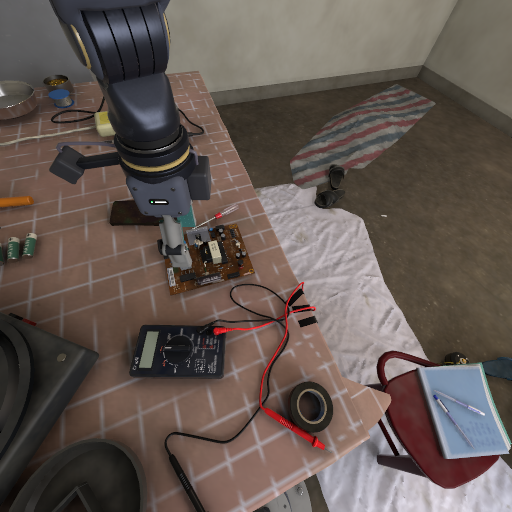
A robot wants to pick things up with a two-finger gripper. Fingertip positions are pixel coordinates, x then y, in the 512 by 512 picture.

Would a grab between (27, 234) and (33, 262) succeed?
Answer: Yes

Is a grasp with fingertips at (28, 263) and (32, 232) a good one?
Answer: Yes

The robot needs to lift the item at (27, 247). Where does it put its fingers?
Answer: [[26, 264], [40, 230]]

